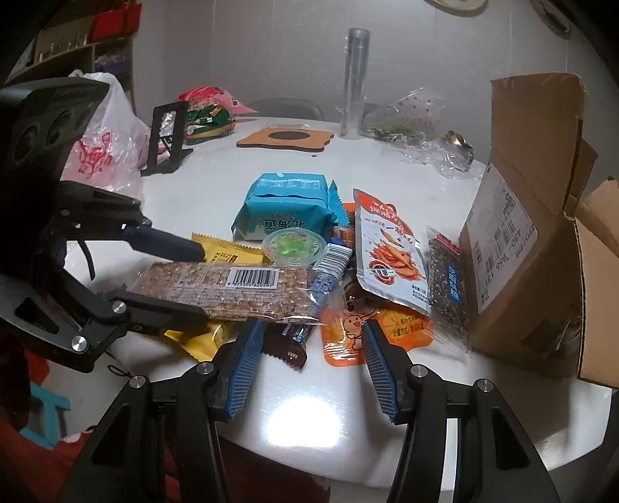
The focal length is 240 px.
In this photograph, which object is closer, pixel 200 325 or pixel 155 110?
pixel 200 325

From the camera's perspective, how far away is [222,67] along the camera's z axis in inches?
37.37

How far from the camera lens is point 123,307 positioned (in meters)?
0.08

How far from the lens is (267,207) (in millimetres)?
183

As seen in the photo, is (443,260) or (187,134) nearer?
(443,260)

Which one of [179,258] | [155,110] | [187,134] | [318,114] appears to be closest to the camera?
[179,258]

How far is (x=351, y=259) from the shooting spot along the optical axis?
6.79 inches

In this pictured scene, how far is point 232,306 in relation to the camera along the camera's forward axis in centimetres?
12.6

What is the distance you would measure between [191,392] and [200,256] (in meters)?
0.11

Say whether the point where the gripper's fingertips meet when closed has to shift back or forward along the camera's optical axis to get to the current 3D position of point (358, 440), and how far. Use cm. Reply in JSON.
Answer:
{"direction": "back", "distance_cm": 3.4}

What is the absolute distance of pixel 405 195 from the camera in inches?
11.83

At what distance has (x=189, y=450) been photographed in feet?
0.13

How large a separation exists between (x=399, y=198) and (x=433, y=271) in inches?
6.30

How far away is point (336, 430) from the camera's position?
99mm

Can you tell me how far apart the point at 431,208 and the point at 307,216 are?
191 millimetres

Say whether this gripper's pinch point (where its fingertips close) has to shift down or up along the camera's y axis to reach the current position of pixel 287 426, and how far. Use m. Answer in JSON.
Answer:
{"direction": "down", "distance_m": 0.046}

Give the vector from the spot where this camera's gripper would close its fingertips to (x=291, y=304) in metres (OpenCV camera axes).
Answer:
(-0.010, -0.014, 0.001)

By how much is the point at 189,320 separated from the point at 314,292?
0.245ft

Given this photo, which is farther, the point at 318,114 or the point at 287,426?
the point at 318,114

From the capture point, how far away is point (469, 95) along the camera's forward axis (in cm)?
71.0

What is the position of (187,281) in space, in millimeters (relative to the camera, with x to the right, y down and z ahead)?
(-76, 11, 137)

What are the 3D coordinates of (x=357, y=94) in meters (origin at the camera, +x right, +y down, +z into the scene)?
(0.116, -0.392, 0.443)

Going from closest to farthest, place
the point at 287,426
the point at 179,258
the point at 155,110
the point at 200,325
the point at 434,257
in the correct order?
the point at 287,426 → the point at 200,325 → the point at 179,258 → the point at 434,257 → the point at 155,110

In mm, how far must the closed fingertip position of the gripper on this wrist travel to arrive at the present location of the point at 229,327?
48

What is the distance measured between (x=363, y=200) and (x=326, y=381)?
149 millimetres

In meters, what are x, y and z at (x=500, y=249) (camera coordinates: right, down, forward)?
(0.129, -0.009, 0.120)

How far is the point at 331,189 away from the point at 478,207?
145mm
